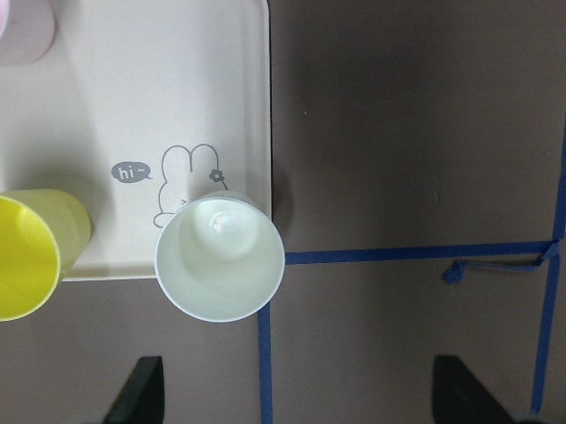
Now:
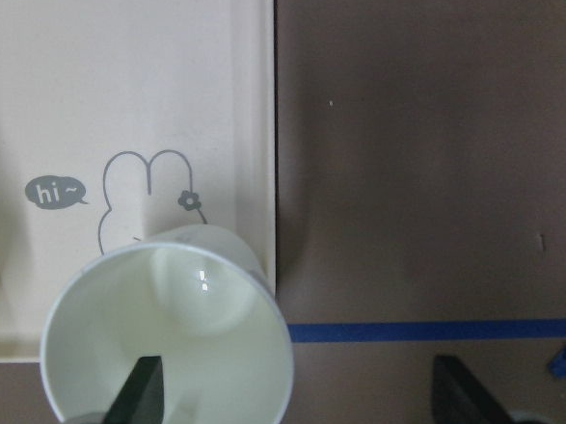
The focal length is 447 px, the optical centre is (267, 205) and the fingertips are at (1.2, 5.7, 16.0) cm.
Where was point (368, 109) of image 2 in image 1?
[329, 116]
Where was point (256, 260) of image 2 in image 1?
[260, 210]
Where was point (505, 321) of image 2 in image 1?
[416, 247]
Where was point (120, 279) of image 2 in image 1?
[180, 224]
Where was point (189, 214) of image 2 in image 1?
[216, 184]
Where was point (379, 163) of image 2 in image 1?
[336, 150]
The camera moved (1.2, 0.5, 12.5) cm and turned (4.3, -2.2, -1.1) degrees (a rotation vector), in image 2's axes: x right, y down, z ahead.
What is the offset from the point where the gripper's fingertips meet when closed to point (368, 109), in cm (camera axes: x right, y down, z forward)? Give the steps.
Same point in image 1: (329, 116)
Lens distortion: small
Corrected for the turn = (329, 116) rotated by (-4.3, 2.2, 1.1) degrees = (347, 151)
Shift in y = 151 − 109 = 42 px
Pixels from centre = 151 − 205 = -54 px
Depth = (focal length × move down − pixels from centre × move ahead) / shift = (447 × 0.5 − (-54) × 12.5) / 42 = (223.5 − (-675)) / 42 = 898.5 / 42 = 21.4 cm
Right of the camera = (x − centre x) × depth / focal length = (368 − 267) × 21.4 / 447 = 4.8 cm
Down from the camera = (y − centre y) × depth / focal length = (109 − 205) × 21.4 / 447 = -4.6 cm
Offset = (right, down, depth) − fingertips = (4.8, -4.6, 21.4) − (1.2, 5.7, 16.0) = (3.6, -10.3, 5.4) cm
Between the fingers? no
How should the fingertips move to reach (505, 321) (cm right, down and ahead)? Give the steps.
Same point in image 1: (416, 247)
Lens distortion: small
Corrected for the turn = (416, 247) rotated by (-4.3, 2.2, 1.1) degrees = (436, 285)
Shift in x = 436 − 505 = -69 px
Pixels from centre = 436 − 267 = 169 px
Depth = (focal length × move right − pixels from centre × move ahead) / shift = (447 × 1.2 − 169 × 12.5) / (-69) = (536.4 − 2112.5) / (-69) = -1576.1 / (-69) = 22.8 cm
Right of the camera = (x − centre x) × depth / focal length = (505 − 267) × 22.8 / 447 = 12.1 cm
Down from the camera = (y − centre y) × depth / focal length = (321 − 205) × 22.8 / 447 = 5.9 cm
Offset = (right, down, depth) − fingertips = (12.1, 5.9, 22.8) − (1.2, 5.7, 16.0) = (10.9, 0.2, 6.8) cm
Between the fingers? no
